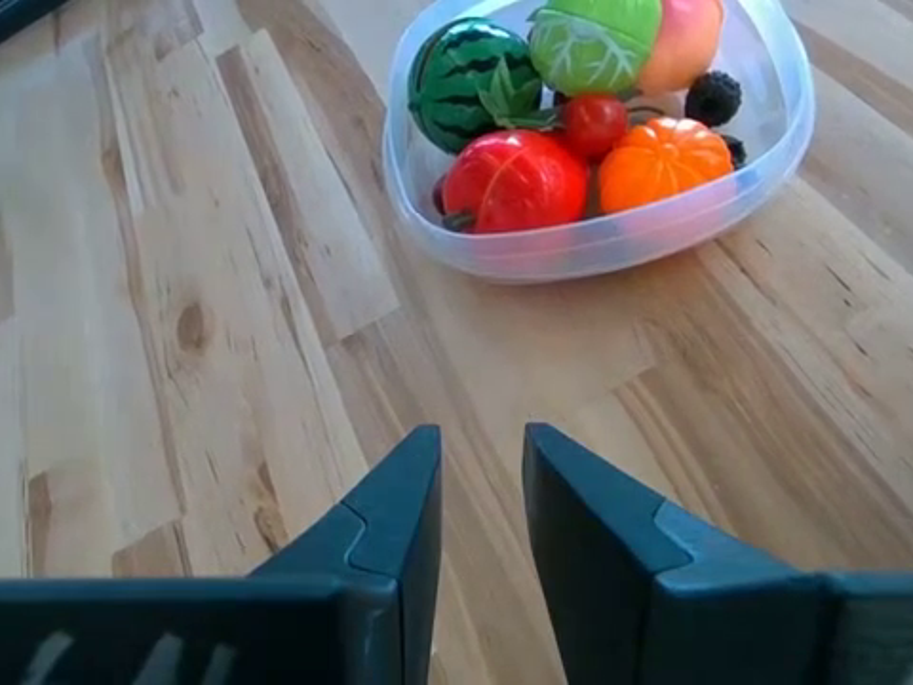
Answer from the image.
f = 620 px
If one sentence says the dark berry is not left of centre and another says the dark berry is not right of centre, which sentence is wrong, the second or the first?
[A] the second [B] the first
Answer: A
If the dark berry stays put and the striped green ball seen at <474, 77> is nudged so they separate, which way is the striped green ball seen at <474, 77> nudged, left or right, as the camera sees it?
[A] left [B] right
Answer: A
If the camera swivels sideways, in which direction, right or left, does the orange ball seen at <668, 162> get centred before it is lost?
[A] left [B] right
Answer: B
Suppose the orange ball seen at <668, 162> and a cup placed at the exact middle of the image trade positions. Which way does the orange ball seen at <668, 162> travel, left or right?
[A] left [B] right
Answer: A
